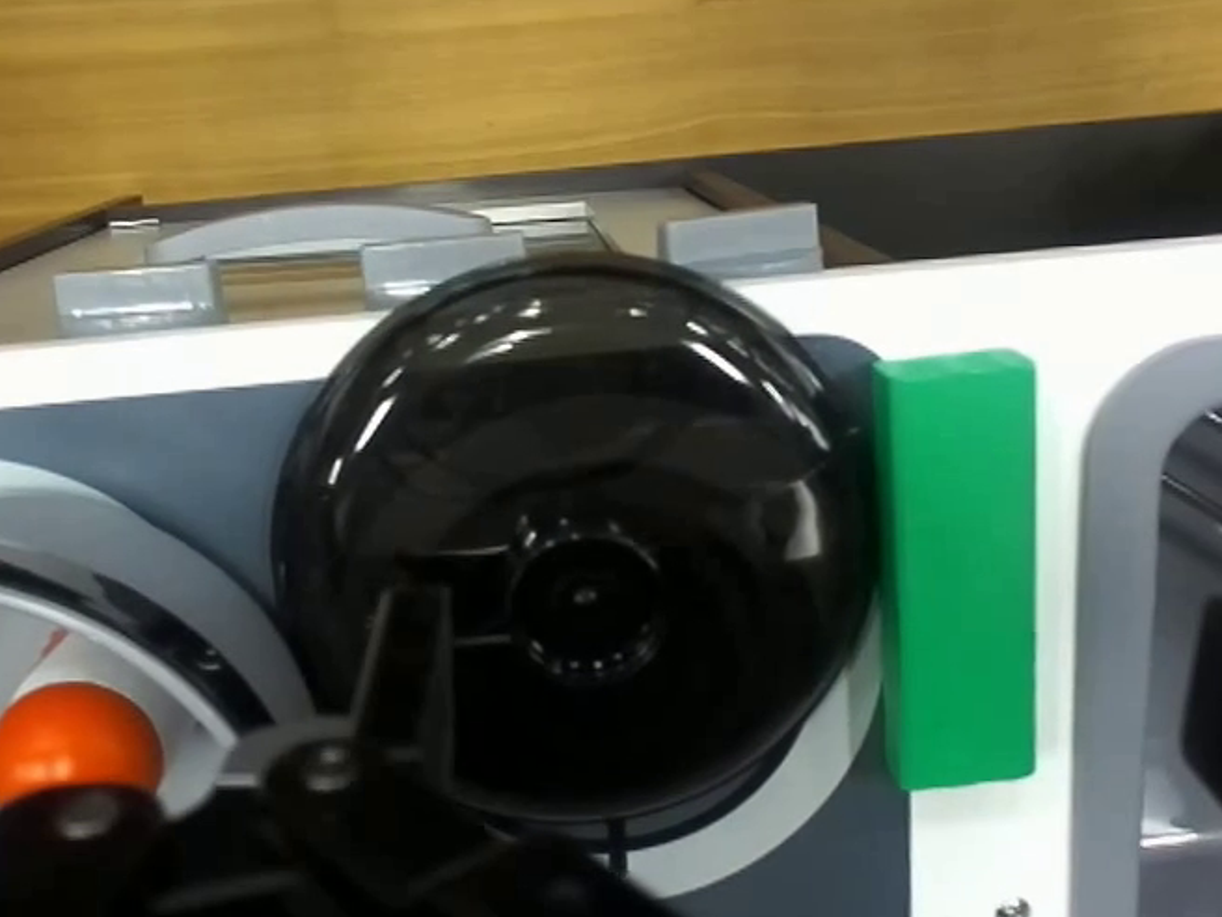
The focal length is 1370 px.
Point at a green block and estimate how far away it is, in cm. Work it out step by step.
Pixel: (962, 571)
Endpoints: (954, 357), (967, 786)
Size in the image = √((967 - 954)² + (786 - 357)²) = 429 px
Physical size ≈ 9.1 cm
Distance = focal length · physical size / size in the image = 1370 · 9.1 / 429 = 29.1 cm
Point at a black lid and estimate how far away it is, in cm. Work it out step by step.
Pixel: (535, 394)
Endpoints: (339, 365), (822, 693)
Size in the image = √((822 - 339)² + (693 - 365)²) = 584 px
Physical size ≈ 11.9 cm
Distance = focal length · physical size / size in the image = 1370 · 11.9 / 584 = 27.9 cm
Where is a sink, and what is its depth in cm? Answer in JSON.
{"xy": [1113, 694], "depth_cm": 29.9}
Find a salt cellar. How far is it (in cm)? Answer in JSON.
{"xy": [75, 737], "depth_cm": 23.4}
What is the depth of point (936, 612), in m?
0.276
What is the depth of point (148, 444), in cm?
27.2
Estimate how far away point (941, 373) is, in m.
0.264
